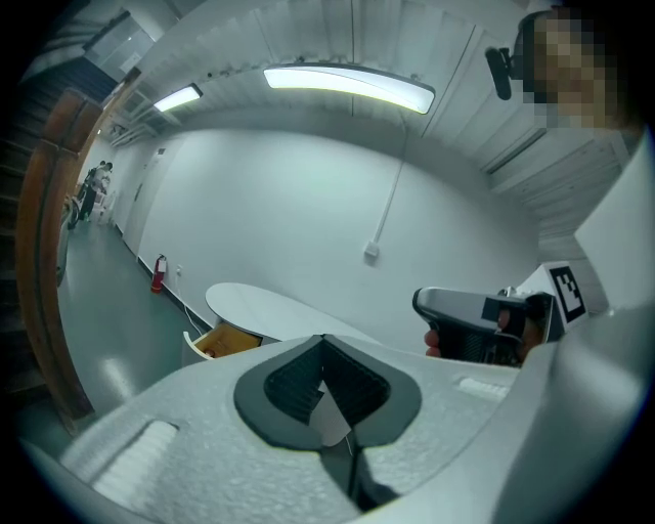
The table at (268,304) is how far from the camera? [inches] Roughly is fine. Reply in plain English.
In camera coordinates, the table at (268,304) has a depth of 34 in.
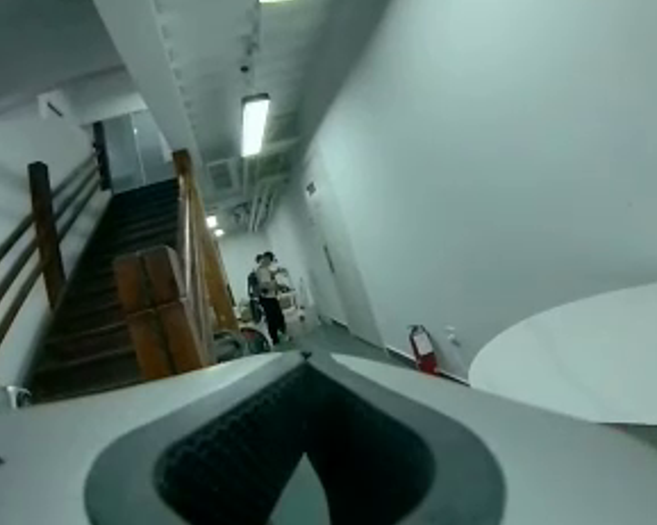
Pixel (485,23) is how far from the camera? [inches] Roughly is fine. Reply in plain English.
In camera coordinates, pixel (485,23) has a depth of 38 in.
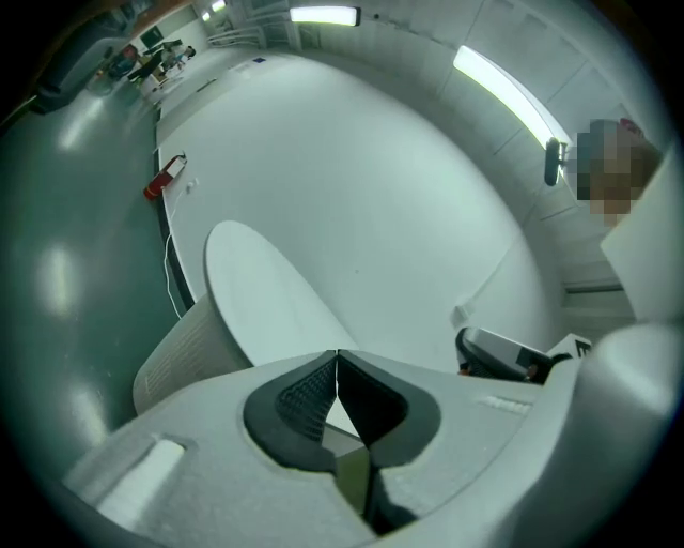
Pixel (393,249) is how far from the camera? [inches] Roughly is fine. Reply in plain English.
In camera coordinates, pixel (393,249) has a depth of 32 in.
